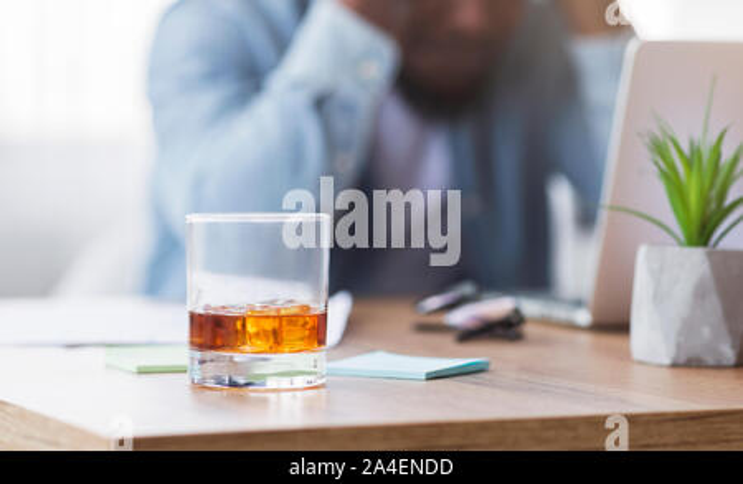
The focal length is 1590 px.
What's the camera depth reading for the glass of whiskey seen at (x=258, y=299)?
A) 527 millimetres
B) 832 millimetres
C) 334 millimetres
B)
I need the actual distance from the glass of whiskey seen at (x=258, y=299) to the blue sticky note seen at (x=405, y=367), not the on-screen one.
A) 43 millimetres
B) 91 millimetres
B)
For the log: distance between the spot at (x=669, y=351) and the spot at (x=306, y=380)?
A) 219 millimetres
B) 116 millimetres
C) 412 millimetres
A)
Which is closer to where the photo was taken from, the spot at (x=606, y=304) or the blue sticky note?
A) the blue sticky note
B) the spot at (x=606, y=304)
A)
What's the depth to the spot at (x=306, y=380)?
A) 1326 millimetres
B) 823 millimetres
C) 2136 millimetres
B)
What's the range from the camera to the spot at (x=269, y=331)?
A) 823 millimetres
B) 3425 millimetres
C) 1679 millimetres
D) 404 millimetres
A)
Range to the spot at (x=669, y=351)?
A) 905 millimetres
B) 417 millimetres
A)
